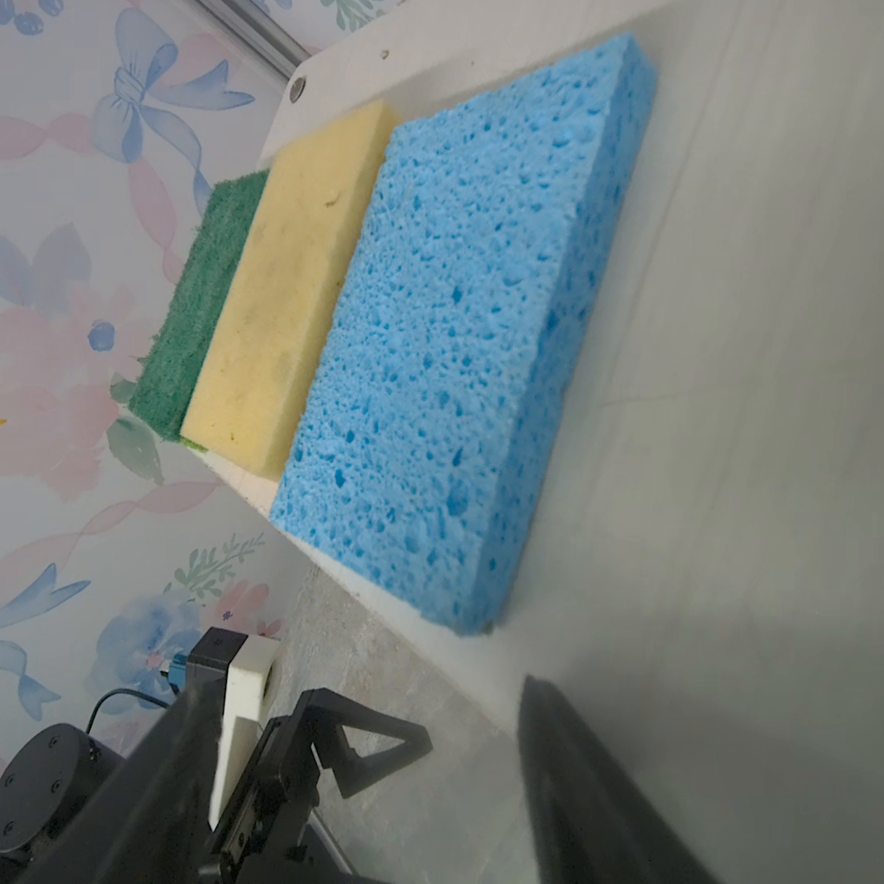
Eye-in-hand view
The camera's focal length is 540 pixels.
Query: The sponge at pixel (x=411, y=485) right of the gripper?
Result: yes
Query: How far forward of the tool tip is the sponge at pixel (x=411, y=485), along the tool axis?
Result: ~3.8 centimetres
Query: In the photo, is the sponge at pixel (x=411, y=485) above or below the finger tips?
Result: above
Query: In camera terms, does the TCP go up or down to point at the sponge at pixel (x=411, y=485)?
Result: up
